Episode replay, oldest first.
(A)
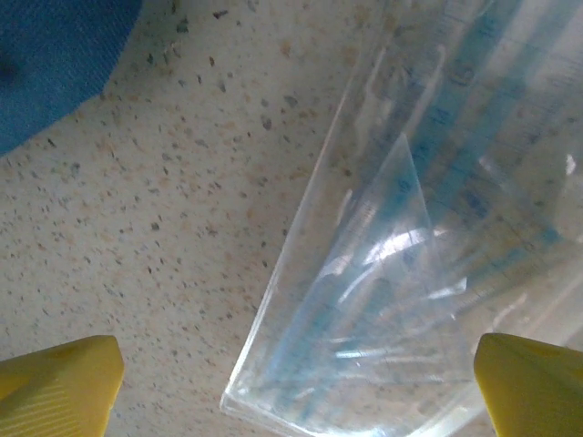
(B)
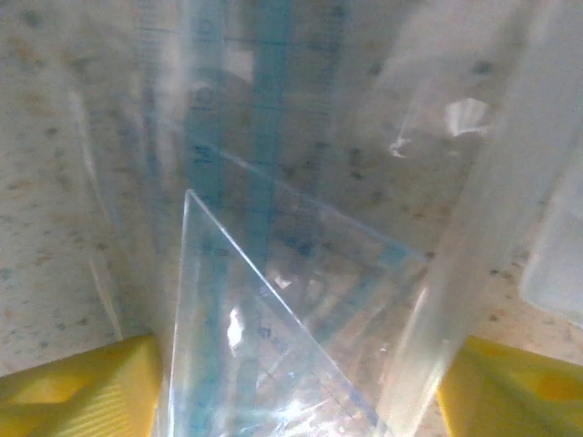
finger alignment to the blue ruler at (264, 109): Left 6 millimeters; up 62 millimeters
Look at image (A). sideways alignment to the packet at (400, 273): Right 33 millimeters
